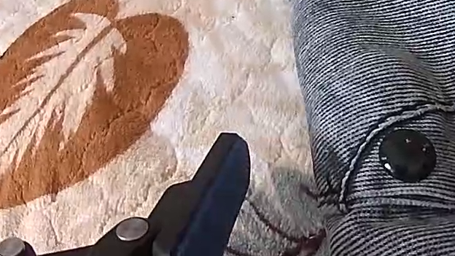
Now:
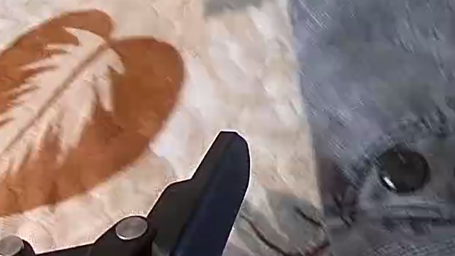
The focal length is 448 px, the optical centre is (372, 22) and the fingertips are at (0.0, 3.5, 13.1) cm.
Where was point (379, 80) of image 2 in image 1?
[378, 50]
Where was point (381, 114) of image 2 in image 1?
[380, 89]
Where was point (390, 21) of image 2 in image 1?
out of view
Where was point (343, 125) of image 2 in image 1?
[339, 100]
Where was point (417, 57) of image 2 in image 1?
[419, 22]
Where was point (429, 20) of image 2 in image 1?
out of view
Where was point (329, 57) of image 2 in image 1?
[324, 23]
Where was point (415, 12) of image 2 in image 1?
out of view
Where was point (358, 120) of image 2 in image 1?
[355, 95]
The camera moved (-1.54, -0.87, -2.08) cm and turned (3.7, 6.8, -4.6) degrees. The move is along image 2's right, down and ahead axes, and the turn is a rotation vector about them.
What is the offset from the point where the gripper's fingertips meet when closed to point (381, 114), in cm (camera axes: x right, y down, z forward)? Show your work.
Same point in image 1: (380, 89)
Lens distortion: small
Without the rotation = (380, 89) rotated by (-3.7, -6.8, 4.6) degrees = (320, 118)
Parallax in x = 320 − 381 = -61 px
Pixels from centre = 320 − 372 = -52 px
Depth = (focal length × move right − pixels from centre × move ahead) / parallax = (448 × (-1.54) − (-52) × (-2.08)) / (-61) = (-689.92 − 108.16) / (-61) = -798.08 / (-61) = 13.1 cm
Right of the camera = (x − centre x) × depth / focal length = (381 − 372) × 13.1 / 448 = 0.3 cm
Down from the camera = (y − centre y) × depth / focal length = (114 − 22) × 13.1 / 448 = 2.7 cm
Offset = (right, down, depth) − fingertips = (0.3, 2.7, 13.1) − (0.0, 3.5, 13.1) = (0.3, -0.8, 0.0) cm
Between the fingers? yes
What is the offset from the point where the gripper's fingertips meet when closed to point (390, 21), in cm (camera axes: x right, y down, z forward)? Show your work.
Same point in image 1: out of view, so can't triangulate
Estimated depth ≈ 16.5 cm
Right of the camera = (x − centre x) × depth / focal length = (390 − 372) × 16.5 / 448 = 0.7 cm
Down from the camera = (y − centre y) × depth / focal length = (21 − 22) × 16.5 / 448 = 0.0 cm
Offset = (right, down, depth) − fingertips = (0.7, 0.0, 16.5) − (0.0, 3.5, 13.1) = (0.7, -3.5, 3.4) cm
Between the fingers? no
